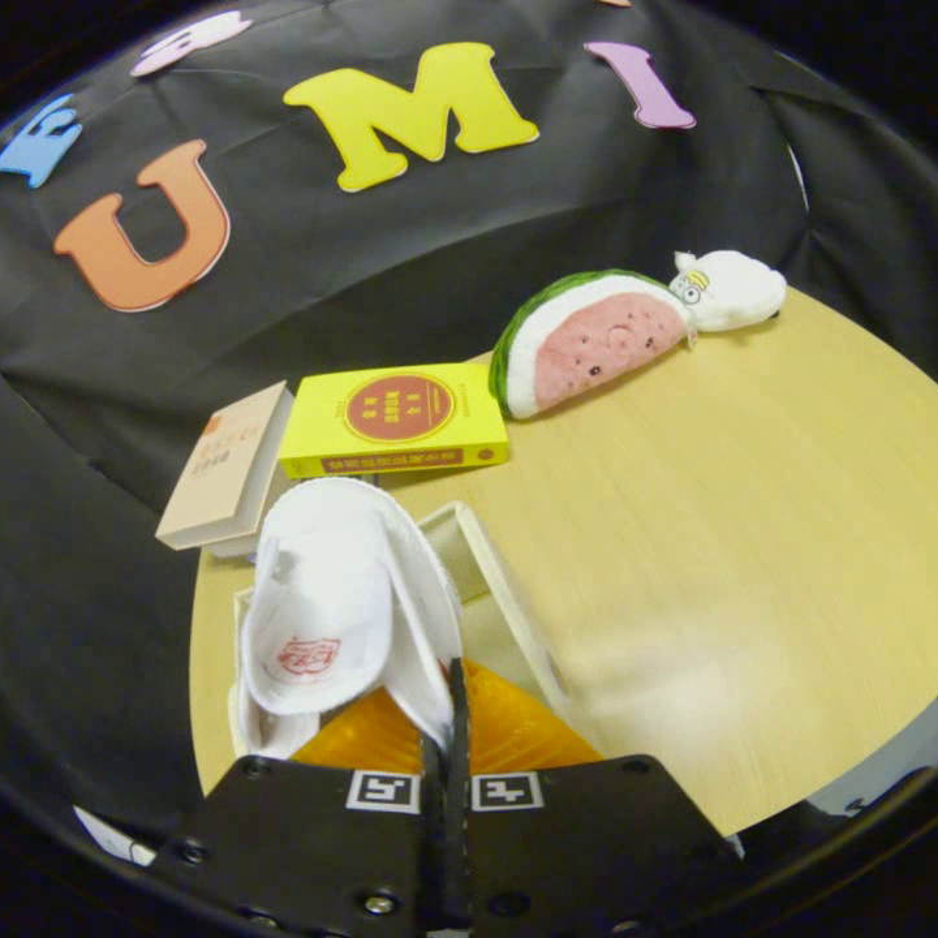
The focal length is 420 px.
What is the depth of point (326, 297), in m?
0.596
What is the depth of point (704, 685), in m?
0.246
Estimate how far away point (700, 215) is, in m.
0.588
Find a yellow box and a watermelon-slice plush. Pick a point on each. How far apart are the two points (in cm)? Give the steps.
Yellow box: pixel (379, 418), depth ≈ 47.5 cm
Watermelon-slice plush: pixel (599, 323), depth ≈ 43.9 cm
Offset in the image plane ≈ 28.5 cm
Depth offset = 47.5 - 43.9 = 3.6 cm
Distance = √(offset in the image plane² + depth offset²) = √(28.5² + 3.6²) = 28.7 cm
